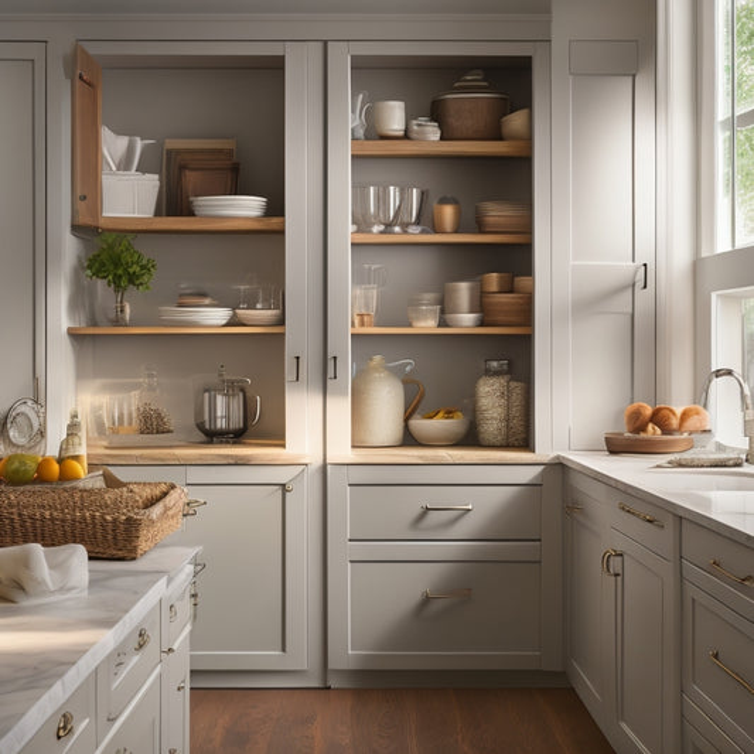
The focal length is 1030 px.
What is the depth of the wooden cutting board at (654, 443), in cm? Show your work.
Edges: (604, 443), (694, 444)
True size ≈ 30.8 cm
Size in the image = √((694 - 604)² + (444 - 443)²) = 90 px
Depth = focal length · true size / size in the image = 1030 · 30.8 / 90 = 352.5 cm
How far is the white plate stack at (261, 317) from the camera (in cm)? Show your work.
Edges: (235, 316), (282, 317)
True size ≈ 17.9 cm
Size in the image = √((282 - 235)² + (317 - 316)²) = 47 px
Depth = focal length · true size / size in the image = 1030 · 17.9 / 47 = 392.3 cm
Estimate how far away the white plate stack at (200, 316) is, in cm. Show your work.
Edges: (159, 315), (232, 315)
True size ≈ 28.0 cm
Size in the image = 232 - 159 = 73 px
Depth = focal length · true size / size in the image = 1030 · 28.0 / 73 = 395.1 cm
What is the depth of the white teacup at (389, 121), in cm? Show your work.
Edges: (389, 100), (389, 138)
True size ≈ 14.6 cm
Size in the image = 138 - 100 = 38 px
Depth = focal length · true size / size in the image = 1030 · 14.6 / 38 = 395.7 cm
